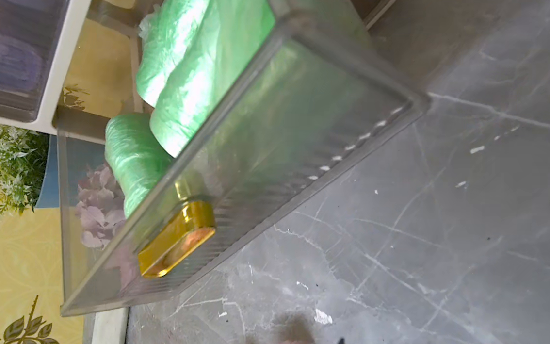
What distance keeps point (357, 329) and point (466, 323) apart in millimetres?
62

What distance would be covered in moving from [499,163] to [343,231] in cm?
9.3

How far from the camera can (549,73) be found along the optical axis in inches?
6.04

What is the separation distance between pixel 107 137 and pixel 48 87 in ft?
0.141

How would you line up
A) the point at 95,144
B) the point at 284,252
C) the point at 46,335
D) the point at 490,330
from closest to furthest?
1. the point at 490,330
2. the point at 95,144
3. the point at 284,252
4. the point at 46,335

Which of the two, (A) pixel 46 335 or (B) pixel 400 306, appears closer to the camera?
(B) pixel 400 306

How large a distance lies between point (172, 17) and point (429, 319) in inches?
7.73

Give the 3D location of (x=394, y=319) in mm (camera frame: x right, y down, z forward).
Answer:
(67, 77, 183)

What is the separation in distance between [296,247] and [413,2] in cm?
17.0

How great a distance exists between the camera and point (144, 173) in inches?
6.51

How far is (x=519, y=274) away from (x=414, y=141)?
3.11 inches

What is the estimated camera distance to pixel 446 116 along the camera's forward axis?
183 mm

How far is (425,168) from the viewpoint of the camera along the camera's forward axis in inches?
7.33

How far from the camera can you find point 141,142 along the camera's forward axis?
0.180 metres

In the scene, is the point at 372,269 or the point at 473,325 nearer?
the point at 473,325

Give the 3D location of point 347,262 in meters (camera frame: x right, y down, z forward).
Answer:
(0.047, 0.055, 0.212)

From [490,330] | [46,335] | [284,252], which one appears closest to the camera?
[490,330]

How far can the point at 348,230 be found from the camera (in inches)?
8.48

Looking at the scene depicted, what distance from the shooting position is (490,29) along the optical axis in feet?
0.573

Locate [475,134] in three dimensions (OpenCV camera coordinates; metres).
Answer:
(0.101, -0.017, 0.171)

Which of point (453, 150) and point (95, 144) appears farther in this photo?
point (95, 144)

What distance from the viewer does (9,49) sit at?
0.560ft

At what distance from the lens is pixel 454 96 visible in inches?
7.17
